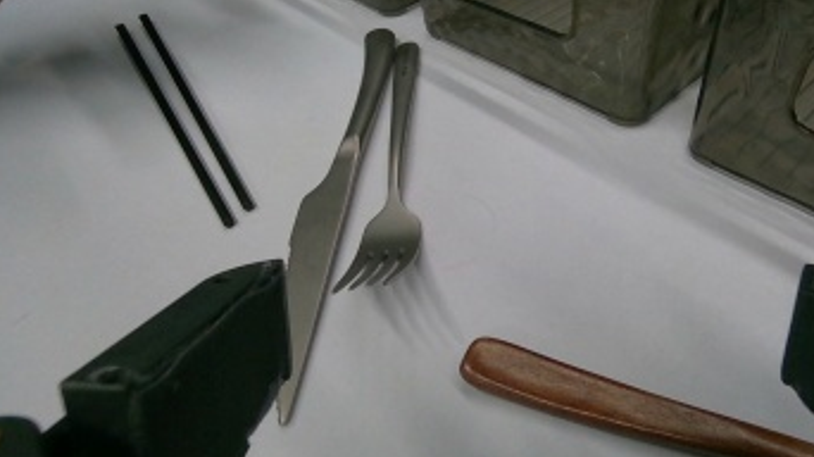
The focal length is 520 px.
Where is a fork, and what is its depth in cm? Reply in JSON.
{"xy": [389, 241], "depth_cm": 19.5}
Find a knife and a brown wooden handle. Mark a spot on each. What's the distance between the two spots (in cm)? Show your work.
Knife: pixel (324, 208), depth ≈ 21.0 cm
Brown wooden handle: pixel (505, 370), depth ≈ 15.3 cm
Offset across the image ≈ 8.7 cm
Depth offset = 21.0 - 15.3 = 5.7 cm
Total distance = √(offset across the image² + depth offset²) = √(8.7² + 5.7²) = 10.4 cm
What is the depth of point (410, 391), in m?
0.157
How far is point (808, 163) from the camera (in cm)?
17.5
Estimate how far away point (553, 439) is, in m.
0.143
